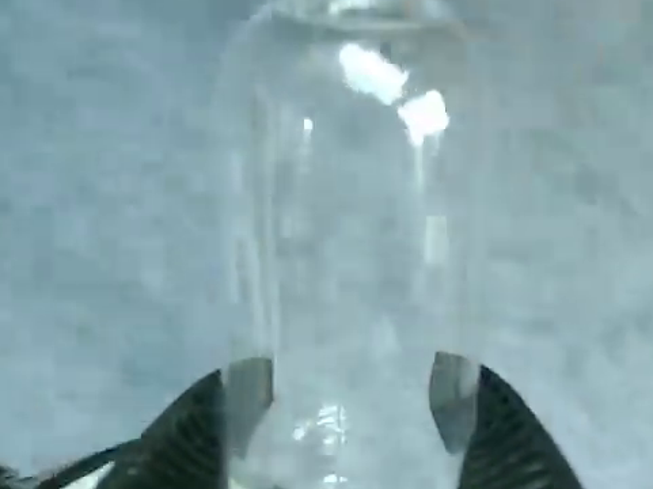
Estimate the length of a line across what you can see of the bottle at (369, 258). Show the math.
True size ≈ 9.0 cm
Edges: (230, 263), (481, 255)
Size in the image = √((481 − 230)² + (263 − 255)²) = 251 px
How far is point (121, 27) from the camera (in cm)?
19.6
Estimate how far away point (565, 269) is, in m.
0.223
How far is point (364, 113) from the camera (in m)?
0.192
